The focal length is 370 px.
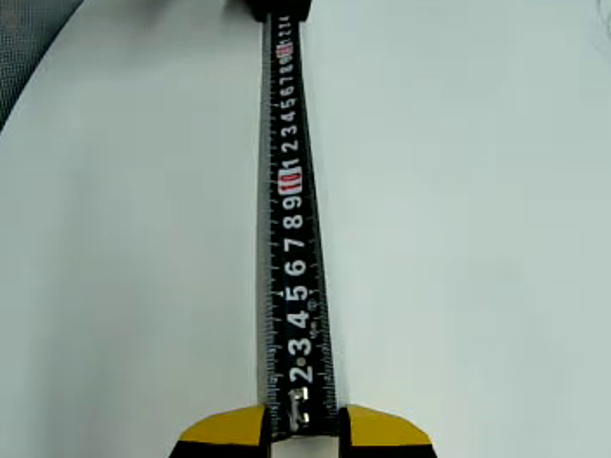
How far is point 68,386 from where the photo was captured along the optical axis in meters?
0.125

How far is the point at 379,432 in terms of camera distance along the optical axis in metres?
0.084

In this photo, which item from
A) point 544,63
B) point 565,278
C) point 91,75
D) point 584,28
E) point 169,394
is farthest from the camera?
point 584,28

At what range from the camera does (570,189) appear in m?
0.181

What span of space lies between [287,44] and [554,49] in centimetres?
24.8

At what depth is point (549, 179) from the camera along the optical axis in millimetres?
183

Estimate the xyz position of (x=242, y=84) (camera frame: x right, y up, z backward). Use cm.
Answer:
(-3.7, 8.5, -20.3)

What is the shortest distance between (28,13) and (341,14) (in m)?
0.286

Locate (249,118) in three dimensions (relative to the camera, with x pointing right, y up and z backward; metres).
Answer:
(-0.030, 0.059, -0.190)

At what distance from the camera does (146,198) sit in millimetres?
167

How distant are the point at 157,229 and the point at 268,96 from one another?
0.317ft

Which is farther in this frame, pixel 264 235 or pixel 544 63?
pixel 544 63

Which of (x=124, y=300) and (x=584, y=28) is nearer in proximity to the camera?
(x=124, y=300)

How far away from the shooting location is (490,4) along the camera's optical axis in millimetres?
274

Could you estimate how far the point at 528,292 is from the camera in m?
0.153

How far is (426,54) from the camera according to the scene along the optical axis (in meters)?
0.224

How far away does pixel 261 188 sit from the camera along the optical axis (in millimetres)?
171

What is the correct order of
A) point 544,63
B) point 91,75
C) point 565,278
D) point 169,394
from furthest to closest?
point 544,63 → point 91,75 → point 565,278 → point 169,394

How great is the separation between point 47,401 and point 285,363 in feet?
0.369

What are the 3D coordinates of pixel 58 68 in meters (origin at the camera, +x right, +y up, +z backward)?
(-0.190, 0.122, -0.215)

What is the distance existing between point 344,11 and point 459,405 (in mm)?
267

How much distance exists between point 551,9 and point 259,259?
42.2cm

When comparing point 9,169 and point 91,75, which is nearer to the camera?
point 9,169
